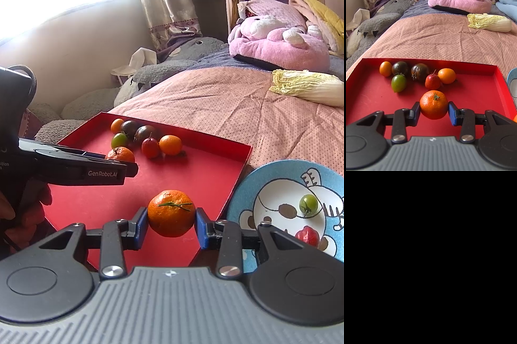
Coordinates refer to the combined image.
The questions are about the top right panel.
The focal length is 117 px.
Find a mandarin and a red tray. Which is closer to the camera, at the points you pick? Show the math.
Mandarin: at (433, 104), depth ≈ 13.6 cm
Red tray: at (357, 92), depth ≈ 21.4 cm
Comparison: 13.6 < 21.4
Answer: mandarin
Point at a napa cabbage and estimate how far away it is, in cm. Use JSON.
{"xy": [489, 21], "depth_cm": 41.3}
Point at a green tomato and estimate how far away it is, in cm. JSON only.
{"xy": [398, 83], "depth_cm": 21.0}
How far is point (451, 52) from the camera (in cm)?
32.1
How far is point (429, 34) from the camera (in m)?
0.38
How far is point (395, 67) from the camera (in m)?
0.23
